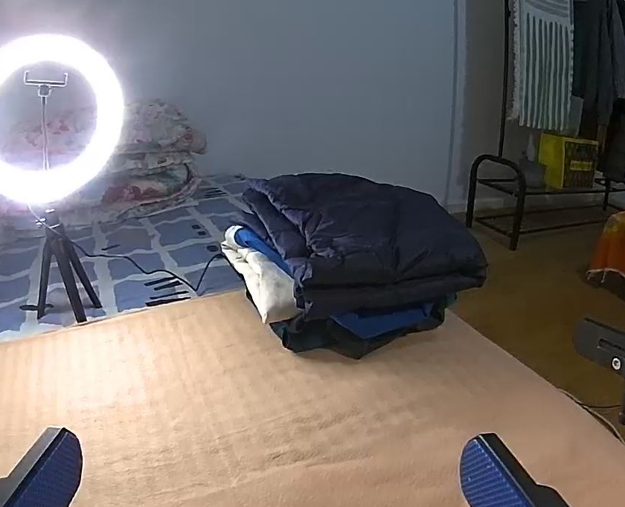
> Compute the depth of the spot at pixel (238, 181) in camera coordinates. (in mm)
Roughly 1651 millimeters from the viewpoint.
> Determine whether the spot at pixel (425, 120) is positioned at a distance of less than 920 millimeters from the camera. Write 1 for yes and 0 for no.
0
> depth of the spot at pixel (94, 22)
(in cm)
132.2 centimeters, roughly.
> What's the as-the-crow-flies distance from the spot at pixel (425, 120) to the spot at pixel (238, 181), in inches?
Looks like 39.9 inches.
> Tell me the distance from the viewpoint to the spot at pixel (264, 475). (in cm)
Close to 39.6 centimeters.
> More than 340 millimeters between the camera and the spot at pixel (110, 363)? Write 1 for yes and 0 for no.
1
